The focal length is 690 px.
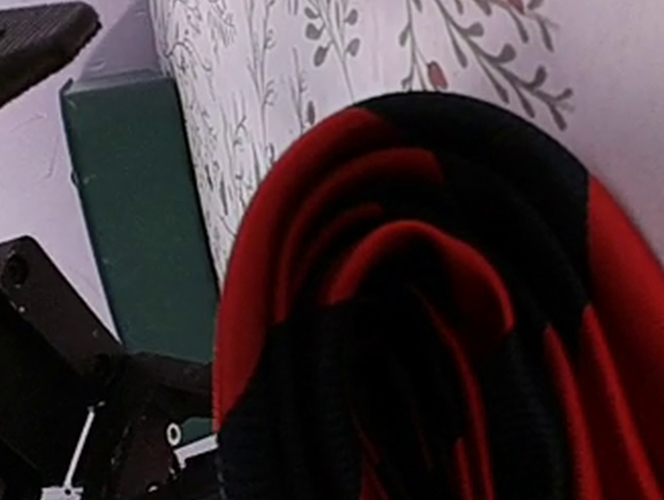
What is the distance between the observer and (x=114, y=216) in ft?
1.58

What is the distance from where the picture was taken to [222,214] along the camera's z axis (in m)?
0.40

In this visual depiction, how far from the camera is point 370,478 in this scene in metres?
0.09

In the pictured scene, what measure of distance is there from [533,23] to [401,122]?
0.067 feet

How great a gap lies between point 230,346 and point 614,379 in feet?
0.14

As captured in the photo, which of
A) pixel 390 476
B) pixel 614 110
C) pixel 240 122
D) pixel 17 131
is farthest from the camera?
pixel 17 131

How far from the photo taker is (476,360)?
3.20 inches

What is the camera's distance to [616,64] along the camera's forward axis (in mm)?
67

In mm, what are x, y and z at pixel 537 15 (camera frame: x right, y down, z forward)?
(24, -29, 78)

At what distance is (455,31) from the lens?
0.10 m

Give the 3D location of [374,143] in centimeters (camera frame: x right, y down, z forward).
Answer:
(0.5, -1.3, 8.3)

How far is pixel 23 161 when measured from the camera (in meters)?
0.66

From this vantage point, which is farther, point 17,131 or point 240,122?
point 17,131

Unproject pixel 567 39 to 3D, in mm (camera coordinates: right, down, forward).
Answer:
(26, -24, 74)

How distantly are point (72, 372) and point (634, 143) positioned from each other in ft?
0.51

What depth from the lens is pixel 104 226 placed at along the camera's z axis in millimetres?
479

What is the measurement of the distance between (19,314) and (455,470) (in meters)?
0.12

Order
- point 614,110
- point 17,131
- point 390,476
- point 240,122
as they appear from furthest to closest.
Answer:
point 17,131
point 240,122
point 390,476
point 614,110

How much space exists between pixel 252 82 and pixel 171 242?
0.927ft

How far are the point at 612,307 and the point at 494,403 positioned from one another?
1.8 cm

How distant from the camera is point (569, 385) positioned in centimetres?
7.3

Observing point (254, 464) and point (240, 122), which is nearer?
point (254, 464)

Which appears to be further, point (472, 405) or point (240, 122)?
point (240, 122)
